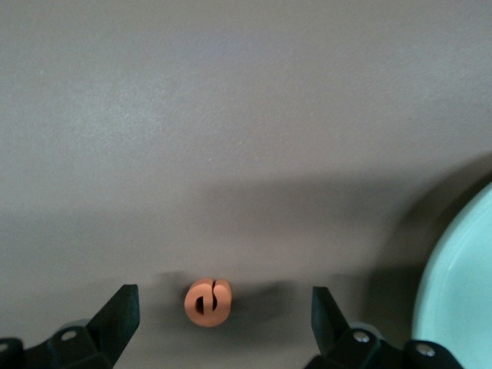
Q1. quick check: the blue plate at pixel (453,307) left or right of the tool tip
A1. right

